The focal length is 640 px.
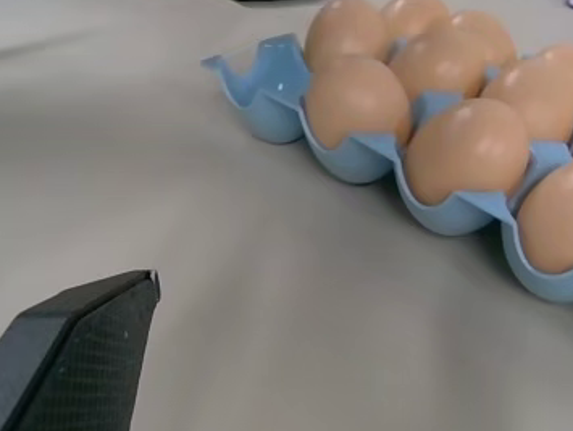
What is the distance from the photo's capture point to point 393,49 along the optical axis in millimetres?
307

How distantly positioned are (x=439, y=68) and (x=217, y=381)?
16.6 cm

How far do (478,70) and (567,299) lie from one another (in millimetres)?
114

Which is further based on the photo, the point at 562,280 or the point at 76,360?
the point at 562,280

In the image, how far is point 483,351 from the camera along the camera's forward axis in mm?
199

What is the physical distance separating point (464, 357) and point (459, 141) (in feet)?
0.240

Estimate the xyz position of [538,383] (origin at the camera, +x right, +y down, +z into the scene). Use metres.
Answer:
(0.078, 0.052, 0.189)

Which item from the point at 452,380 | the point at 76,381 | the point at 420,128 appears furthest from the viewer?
the point at 420,128

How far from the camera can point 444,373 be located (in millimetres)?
189

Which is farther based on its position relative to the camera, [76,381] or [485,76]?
[485,76]

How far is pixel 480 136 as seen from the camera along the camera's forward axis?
214mm

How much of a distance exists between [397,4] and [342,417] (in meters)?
0.235

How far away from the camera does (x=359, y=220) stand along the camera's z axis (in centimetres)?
25.1

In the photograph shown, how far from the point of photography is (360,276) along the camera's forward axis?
0.732 ft

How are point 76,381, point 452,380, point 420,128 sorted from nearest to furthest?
point 76,381 → point 452,380 → point 420,128

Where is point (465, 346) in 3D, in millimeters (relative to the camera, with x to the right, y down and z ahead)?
(57, 42, 200)

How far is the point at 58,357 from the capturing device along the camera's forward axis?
0.071 meters

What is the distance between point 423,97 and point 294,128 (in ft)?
0.187

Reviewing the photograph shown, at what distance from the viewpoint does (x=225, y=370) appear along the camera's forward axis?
7.24 inches

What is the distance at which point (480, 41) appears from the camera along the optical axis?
282 mm

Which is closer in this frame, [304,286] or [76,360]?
[76,360]

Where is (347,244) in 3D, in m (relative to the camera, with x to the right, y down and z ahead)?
(0.023, 0.011, 0.238)

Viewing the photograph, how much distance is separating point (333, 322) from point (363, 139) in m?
0.071
